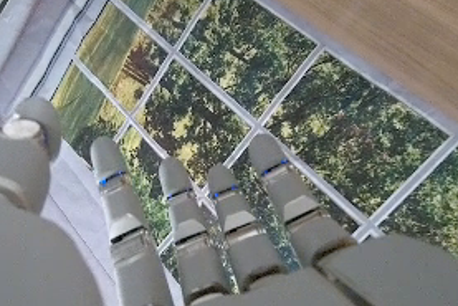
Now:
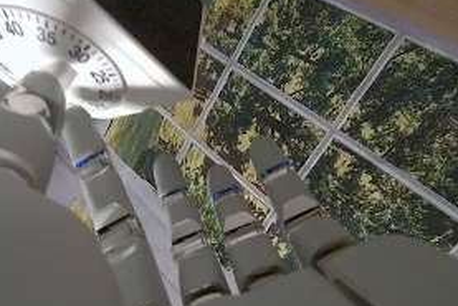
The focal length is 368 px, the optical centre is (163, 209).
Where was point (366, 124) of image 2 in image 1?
[285, 124]
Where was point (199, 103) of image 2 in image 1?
[140, 86]
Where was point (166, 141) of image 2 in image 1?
[105, 120]
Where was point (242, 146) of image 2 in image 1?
[176, 132]
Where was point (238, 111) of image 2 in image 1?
[176, 99]
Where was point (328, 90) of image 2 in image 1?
[256, 88]
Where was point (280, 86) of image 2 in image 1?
[215, 80]
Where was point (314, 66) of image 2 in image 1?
[247, 65]
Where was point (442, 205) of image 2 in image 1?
[340, 202]
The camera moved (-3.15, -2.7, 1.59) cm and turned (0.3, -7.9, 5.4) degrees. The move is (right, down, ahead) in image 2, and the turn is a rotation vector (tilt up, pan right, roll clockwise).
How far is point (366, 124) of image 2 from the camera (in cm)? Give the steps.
Same point in image 1: (285, 124)
Lens distortion: small, but non-square pixels can throw off triangulation
Estimated depth ≈ 48.5 cm
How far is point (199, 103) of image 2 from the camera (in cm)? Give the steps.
Same point in image 1: (140, 86)
Lens distortion: small, but non-square pixels can throw off triangulation
Estimated depth ≈ 64.7 cm
